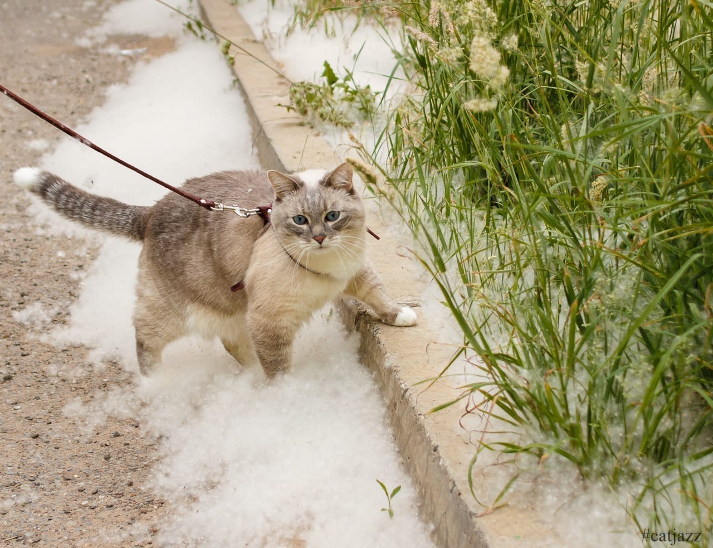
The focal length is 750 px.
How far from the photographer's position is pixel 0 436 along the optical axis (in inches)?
117

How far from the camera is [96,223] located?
342cm

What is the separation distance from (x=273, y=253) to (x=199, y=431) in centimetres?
78

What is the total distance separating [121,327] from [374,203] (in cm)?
147

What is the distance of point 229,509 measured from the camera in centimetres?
257

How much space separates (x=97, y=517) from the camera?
258 cm

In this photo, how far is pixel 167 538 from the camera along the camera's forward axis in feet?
8.14

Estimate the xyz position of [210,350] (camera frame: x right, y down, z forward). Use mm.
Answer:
(-722, 381, 3719)

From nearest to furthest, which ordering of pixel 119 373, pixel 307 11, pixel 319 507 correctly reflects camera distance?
pixel 319 507 < pixel 119 373 < pixel 307 11

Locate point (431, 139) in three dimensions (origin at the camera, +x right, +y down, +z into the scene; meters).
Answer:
(0.34, -0.61, 3.43)

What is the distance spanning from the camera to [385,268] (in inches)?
135

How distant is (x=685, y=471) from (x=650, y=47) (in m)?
1.48

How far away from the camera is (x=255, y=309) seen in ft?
9.74

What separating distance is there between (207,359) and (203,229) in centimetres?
74

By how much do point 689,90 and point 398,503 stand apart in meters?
1.53

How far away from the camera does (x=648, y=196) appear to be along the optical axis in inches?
83.4

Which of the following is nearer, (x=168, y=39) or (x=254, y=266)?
(x=254, y=266)

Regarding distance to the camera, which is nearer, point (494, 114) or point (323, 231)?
point (494, 114)

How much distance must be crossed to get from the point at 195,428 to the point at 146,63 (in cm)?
489

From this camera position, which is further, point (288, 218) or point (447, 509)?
point (288, 218)

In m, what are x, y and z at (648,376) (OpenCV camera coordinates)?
(0.77, 0.27, 1.98)

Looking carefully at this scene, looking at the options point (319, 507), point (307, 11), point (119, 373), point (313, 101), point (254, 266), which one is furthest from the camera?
point (307, 11)

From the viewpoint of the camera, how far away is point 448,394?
8.11 feet
